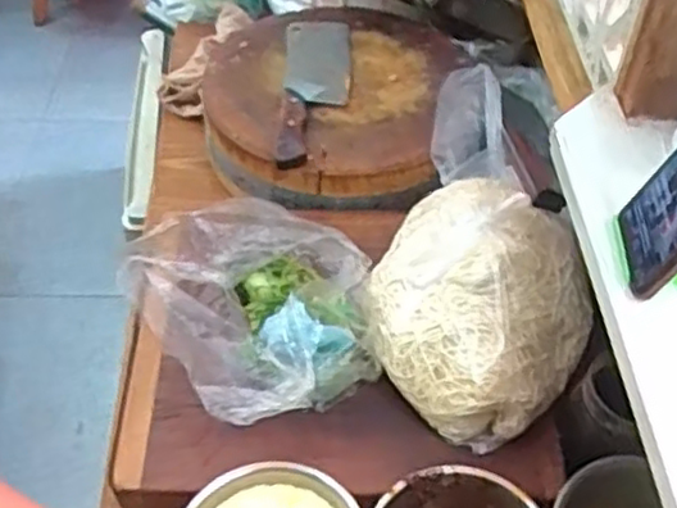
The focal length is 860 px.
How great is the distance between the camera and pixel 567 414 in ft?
2.253

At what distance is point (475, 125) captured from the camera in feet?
2.923

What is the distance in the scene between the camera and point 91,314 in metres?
1.747

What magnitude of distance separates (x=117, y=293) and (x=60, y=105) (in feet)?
2.110

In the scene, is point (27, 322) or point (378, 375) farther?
point (27, 322)

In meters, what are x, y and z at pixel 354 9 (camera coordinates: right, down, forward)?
(0.019, -0.295, 1.045)

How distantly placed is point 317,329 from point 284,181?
0.244m

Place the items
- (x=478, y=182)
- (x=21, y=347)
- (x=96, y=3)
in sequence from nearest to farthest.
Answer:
(x=478, y=182)
(x=21, y=347)
(x=96, y=3)

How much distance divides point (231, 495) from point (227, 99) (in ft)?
1.461

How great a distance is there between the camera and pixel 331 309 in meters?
0.689

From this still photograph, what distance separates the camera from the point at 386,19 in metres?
1.028

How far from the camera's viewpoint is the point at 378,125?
908mm

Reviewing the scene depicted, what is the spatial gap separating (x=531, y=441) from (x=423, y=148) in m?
0.320

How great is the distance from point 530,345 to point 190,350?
0.269 m

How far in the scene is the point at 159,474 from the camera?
2.171 ft

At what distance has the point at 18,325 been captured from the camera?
1.728 meters

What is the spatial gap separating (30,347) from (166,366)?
1099mm

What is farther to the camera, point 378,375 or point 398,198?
point 398,198

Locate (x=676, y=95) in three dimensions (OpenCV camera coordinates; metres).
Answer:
(0.256, -0.120, 0.648)

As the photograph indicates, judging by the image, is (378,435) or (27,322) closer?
(378,435)

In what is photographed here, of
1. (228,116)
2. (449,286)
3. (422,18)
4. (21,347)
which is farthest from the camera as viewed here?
(21,347)

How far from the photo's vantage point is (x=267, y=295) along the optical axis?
741 mm

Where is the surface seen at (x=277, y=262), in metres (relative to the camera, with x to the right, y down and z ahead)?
(-0.053, 0.007, 0.756)
